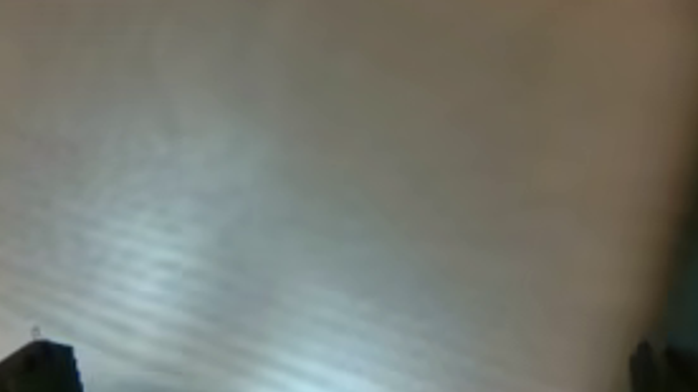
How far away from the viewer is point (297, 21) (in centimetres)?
27.5

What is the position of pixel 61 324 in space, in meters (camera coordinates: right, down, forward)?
(-0.104, 0.046, 0.303)

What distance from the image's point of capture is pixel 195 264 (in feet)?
0.978

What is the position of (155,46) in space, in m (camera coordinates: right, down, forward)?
(-0.066, -0.051, 0.276)

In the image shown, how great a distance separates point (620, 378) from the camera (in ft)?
1.038

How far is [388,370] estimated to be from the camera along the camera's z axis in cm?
31.2

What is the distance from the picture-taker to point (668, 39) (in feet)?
0.922

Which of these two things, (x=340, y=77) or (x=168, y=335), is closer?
(x=340, y=77)

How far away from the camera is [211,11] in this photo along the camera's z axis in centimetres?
27.3

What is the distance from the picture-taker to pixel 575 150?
0.291m

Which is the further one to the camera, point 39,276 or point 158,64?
point 39,276

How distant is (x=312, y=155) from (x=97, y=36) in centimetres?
8.4

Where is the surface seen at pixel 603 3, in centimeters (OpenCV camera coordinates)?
(8.7, -6.6, 27.7)

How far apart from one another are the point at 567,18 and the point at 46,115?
7.18 inches

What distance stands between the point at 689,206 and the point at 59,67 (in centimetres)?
22.7

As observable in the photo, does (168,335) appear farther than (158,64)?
Yes

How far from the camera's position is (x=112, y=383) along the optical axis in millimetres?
310

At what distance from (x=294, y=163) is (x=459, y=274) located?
72 millimetres

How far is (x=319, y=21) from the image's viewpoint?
27.5cm

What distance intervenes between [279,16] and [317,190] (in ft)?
0.205

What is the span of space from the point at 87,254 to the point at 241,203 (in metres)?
0.058
